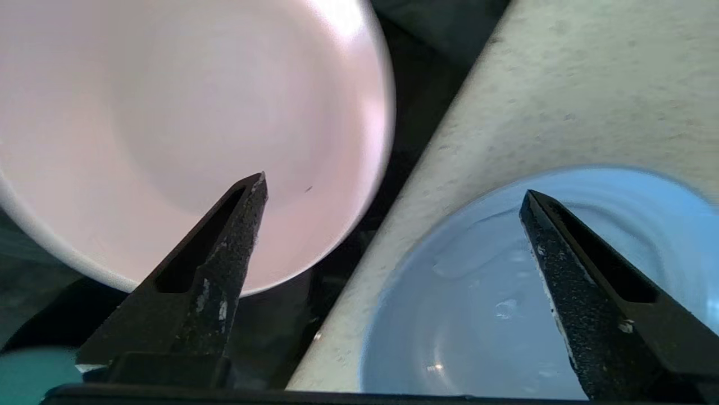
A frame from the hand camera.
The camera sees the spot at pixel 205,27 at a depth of 14 centimeters.
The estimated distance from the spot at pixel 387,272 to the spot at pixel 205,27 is 14 centimeters.
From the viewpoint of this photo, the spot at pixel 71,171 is 15 centimeters away.
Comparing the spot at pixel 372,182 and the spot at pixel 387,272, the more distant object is the spot at pixel 387,272.
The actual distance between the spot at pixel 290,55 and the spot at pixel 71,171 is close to 10 centimeters.
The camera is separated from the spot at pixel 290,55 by 15 centimeters.
